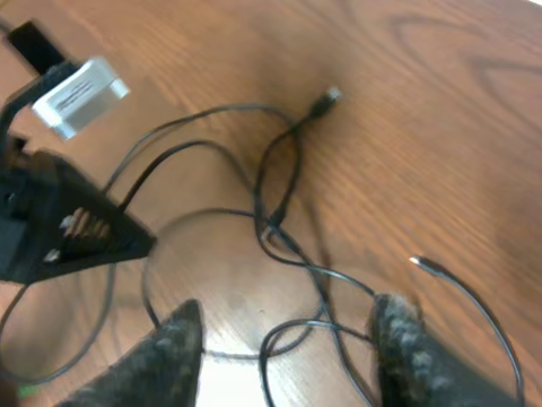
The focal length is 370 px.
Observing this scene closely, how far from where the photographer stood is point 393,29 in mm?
435

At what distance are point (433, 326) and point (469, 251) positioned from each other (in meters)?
0.08

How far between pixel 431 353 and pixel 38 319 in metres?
0.49

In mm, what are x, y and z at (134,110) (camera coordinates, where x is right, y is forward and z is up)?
(-184, 500, 127)

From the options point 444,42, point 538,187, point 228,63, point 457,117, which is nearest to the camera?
point 538,187

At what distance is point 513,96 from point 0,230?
44.7 centimetres

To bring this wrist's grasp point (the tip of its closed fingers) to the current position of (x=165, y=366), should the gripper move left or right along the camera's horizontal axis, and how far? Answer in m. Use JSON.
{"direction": "left", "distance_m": 0.023}

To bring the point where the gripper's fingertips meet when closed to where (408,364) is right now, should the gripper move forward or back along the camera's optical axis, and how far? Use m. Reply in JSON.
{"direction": "back", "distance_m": 0.029}

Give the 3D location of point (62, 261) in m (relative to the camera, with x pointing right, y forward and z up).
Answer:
(-0.122, 0.217, -0.034)

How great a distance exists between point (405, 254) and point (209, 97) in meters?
0.31

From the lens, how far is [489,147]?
36.2 cm

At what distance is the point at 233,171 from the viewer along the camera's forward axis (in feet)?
1.41

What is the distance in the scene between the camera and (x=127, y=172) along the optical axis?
47.0 centimetres

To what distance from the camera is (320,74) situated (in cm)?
44.2

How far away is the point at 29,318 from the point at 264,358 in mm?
293

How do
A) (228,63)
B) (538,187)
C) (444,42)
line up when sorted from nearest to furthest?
(538,187) → (444,42) → (228,63)

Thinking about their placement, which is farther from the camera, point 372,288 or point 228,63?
point 228,63

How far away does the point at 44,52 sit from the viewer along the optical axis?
0.21 meters

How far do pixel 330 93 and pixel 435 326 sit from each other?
0.895ft

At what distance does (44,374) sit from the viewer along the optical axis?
0.41m

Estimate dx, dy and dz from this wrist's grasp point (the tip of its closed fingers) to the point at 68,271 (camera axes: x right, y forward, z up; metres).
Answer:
(-0.124, 0.128, -0.007)

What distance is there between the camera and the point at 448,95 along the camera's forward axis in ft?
1.28

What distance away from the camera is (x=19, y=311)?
0.45 meters

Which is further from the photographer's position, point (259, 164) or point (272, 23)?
point (272, 23)

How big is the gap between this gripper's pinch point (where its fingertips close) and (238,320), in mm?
293

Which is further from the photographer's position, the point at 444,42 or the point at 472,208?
the point at 444,42

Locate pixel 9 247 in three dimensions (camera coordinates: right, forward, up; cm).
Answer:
(-13.2, 18.7, -2.2)
